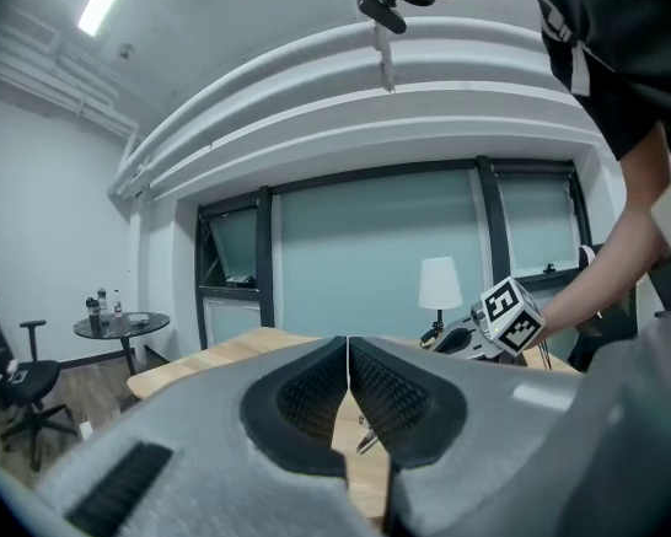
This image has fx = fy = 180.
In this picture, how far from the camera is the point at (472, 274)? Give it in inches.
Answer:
41.5 inches.
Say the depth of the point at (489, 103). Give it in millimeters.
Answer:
613 millimeters.
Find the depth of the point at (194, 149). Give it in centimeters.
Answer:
101.8 centimeters.
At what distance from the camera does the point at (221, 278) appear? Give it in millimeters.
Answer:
1971 millimeters.
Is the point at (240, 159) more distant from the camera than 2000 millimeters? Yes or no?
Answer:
No.
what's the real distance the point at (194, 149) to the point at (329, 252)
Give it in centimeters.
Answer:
128.6 centimeters.
